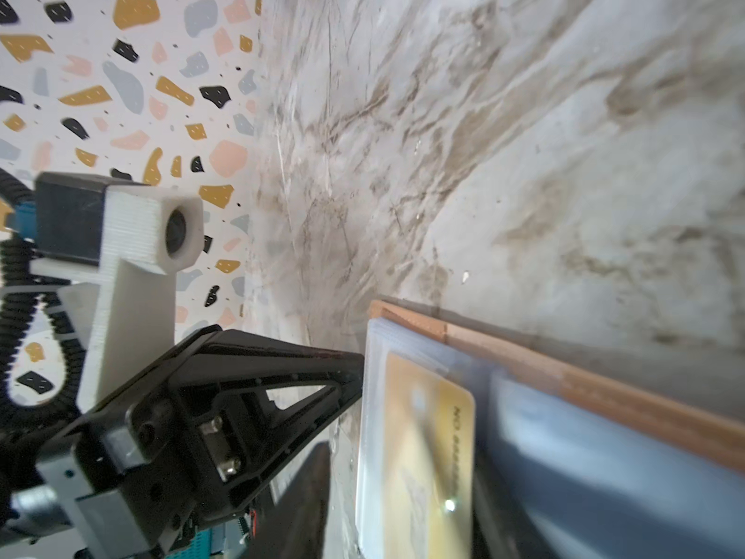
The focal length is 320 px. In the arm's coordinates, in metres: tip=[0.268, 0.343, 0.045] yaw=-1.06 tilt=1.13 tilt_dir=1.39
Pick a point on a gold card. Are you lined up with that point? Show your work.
Gold card: at (428, 416)
Spot straight below the gripper: (423, 451)
Gap right in the picture ≈ 0.002 m
Gap up in the picture ≈ 0.010 m
Picture right, in the arm's axes = (cos(yaw), sin(yaw)) = (cos(-1.06), sin(-1.06)) = (0.489, -0.872)
Picture up, in the arm's axes = (-sin(yaw), cos(yaw)) = (0.872, 0.489)
Move = gap right × picture right + gap up × picture up = 0.002 × (0.489, -0.872) + 0.010 × (0.872, 0.489) = (0.010, 0.003) m
Goal = tip + move = (0.268, 0.343) + (0.010, 0.003) = (0.278, 0.346) m
Length of the move = √(0.010² + 0.003²) = 0.010 m
Lined up (within 0.02 m)? 0.010 < 0.02, so yes
